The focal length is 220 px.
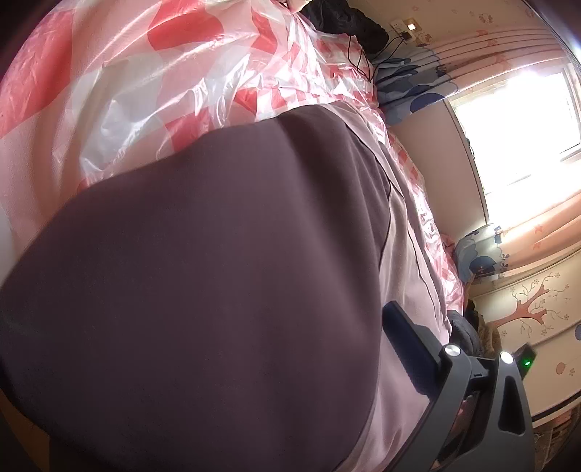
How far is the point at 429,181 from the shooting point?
1092mm

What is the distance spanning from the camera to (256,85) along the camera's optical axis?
0.21 meters

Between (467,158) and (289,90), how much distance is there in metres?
1.18

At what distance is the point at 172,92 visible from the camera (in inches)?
3.48

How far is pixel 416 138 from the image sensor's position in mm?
959

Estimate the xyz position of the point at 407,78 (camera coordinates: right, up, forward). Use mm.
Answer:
(539, 771, 723)

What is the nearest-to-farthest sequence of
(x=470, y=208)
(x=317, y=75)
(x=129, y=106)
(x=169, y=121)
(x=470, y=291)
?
(x=129, y=106)
(x=169, y=121)
(x=317, y=75)
(x=470, y=208)
(x=470, y=291)

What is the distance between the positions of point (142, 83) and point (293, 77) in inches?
14.30

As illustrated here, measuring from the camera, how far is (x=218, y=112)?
0.462 ft

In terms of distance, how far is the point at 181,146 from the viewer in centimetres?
10.6

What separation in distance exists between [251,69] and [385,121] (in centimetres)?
97.1

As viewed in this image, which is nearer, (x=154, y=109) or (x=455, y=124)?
(x=154, y=109)

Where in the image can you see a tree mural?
[533, 308]

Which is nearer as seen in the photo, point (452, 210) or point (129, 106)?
point (129, 106)

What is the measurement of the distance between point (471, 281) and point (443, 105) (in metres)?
1.17

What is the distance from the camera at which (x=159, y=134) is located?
0.09m

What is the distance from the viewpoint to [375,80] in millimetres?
784

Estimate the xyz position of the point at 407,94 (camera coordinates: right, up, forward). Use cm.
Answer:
(53.8, 69.1, 76.1)
